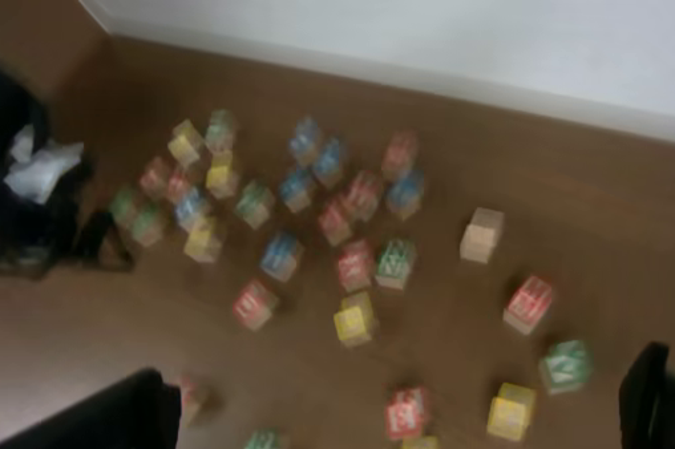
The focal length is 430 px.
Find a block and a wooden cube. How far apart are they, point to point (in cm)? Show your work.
Block: at (255, 304), depth ≈ 50.0 cm
Wooden cube: at (512, 405), depth ≈ 39.0 cm
Difference in the image plane ≈ 27.4 cm
Depth difference = 50.0 − 39.0 = 11.0 cm
Total distance = √(difference in the image plane² + depth difference²) = √(27.4² + 11.0²) = 29.5 cm
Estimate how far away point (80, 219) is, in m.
0.421
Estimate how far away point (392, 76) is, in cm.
64.8
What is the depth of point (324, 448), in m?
0.437
